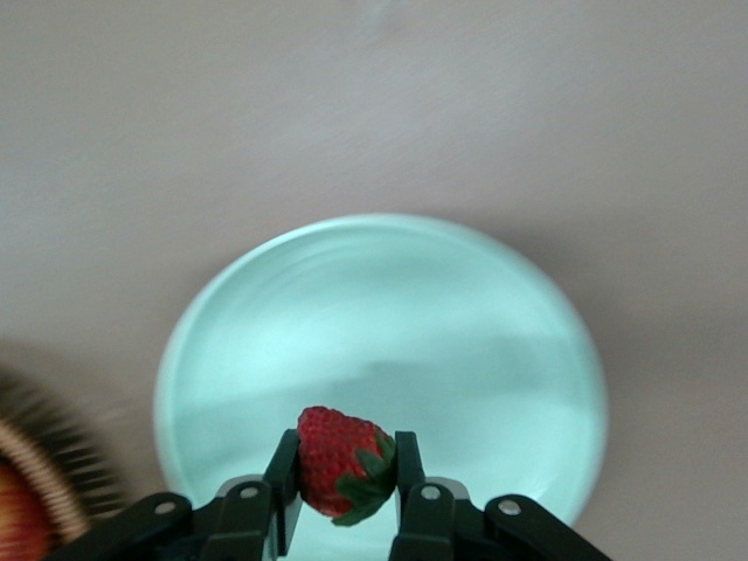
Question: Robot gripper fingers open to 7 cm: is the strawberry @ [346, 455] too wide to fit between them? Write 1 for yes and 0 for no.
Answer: 0

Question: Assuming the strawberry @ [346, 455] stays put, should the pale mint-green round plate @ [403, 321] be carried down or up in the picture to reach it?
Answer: down

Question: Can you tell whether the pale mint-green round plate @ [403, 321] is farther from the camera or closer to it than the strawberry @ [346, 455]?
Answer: farther

